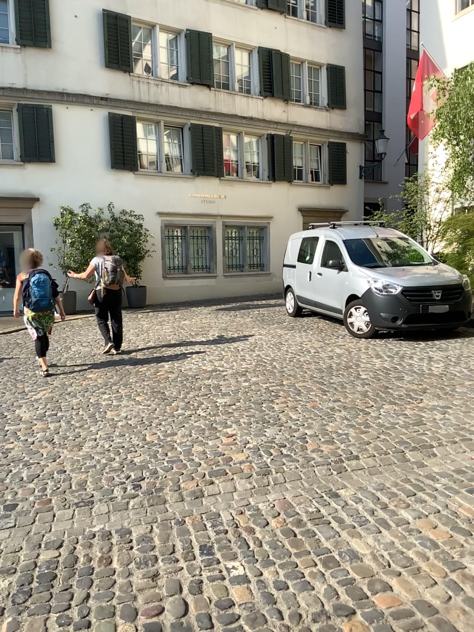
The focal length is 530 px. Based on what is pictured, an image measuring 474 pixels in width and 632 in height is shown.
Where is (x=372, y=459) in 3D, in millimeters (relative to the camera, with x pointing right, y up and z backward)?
(920, -990, -3594)

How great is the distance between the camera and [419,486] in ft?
10.4

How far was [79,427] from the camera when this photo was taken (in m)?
4.58

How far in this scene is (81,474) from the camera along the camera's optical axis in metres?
3.63

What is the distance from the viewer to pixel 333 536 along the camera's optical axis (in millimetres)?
2656

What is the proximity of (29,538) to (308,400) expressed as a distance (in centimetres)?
277

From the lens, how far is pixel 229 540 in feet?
8.79

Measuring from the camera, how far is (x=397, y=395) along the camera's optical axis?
493cm

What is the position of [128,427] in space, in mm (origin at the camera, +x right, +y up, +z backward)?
(-935, -964, -4492)

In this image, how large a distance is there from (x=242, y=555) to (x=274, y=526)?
0.31 meters

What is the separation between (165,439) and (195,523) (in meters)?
1.33

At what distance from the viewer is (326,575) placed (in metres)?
2.34

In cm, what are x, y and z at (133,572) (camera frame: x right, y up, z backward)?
(-49, -120, -245)

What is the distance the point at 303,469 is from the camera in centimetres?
349

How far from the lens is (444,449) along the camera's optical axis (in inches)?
146

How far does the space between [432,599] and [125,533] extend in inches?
60.9
